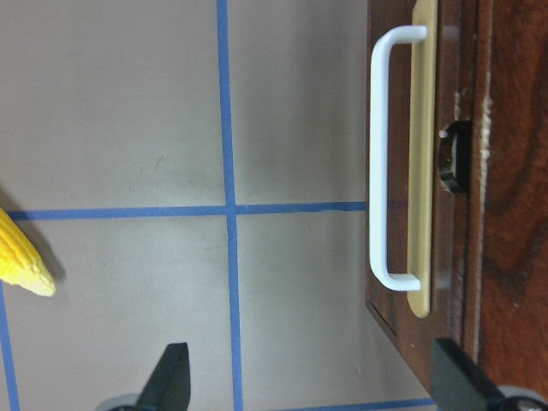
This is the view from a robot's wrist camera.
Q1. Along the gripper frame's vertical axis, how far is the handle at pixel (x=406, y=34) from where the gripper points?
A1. Relative to where the jaws point in the wrist view, the handle at pixel (x=406, y=34) is 0.152 metres up.

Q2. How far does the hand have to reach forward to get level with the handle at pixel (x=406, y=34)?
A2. Along the tool axis, the handle at pixel (x=406, y=34) sits beyond the tool tip by 0.099 metres.

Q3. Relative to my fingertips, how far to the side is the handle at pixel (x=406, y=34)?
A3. Lining my fingers up with the handle at pixel (x=406, y=34) takes a sideways move of 0.066 metres to the right.

